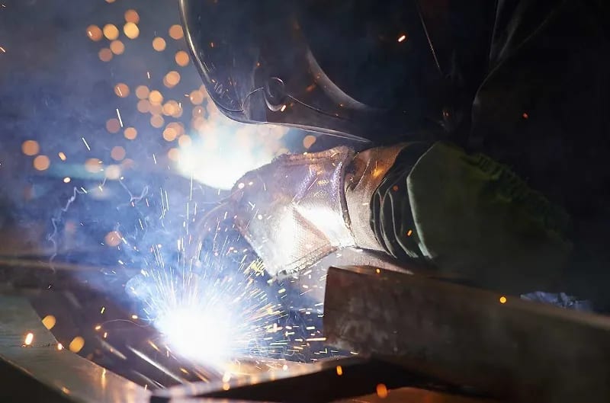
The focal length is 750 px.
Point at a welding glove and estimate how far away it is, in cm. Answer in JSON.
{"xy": [403, 213], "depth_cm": 71.2}
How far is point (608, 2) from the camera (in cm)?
66.3
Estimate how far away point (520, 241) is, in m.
0.675
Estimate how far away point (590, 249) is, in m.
0.722
